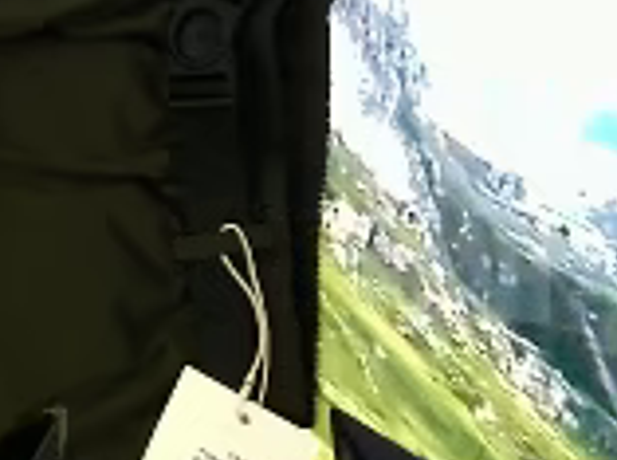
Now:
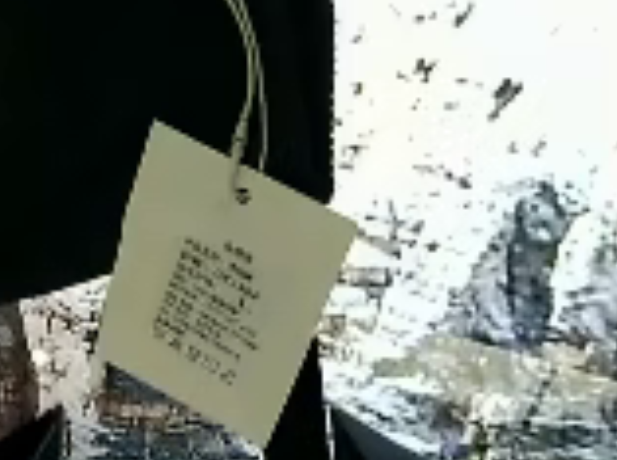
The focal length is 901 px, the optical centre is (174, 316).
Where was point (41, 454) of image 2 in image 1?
on the gripper
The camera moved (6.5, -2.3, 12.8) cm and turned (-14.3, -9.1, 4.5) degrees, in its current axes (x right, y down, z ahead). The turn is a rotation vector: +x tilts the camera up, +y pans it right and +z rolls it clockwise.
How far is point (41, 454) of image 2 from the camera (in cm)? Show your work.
Same point in image 1: it moves with the camera, so can't triangulate
Depth: about 14.2 cm
